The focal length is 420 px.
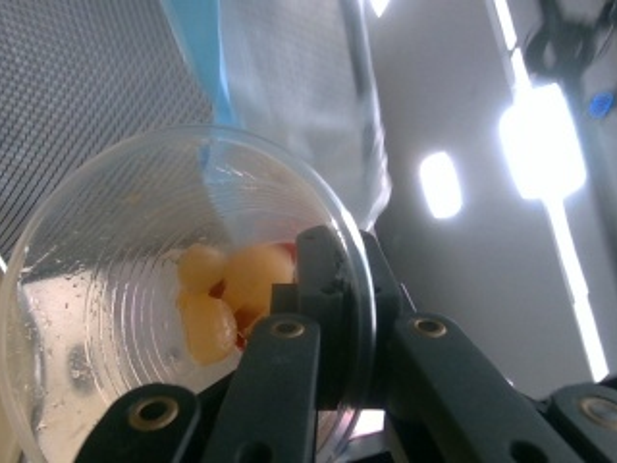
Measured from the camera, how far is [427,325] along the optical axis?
7.4 centimetres

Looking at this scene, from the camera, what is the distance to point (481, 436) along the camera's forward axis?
0.164ft

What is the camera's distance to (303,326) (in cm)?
7.3

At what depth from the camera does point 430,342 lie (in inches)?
2.66

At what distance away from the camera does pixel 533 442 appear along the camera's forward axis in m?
0.05

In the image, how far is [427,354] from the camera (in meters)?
0.07

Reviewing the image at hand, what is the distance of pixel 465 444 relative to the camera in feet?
0.17

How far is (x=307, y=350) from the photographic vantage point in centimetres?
6.6
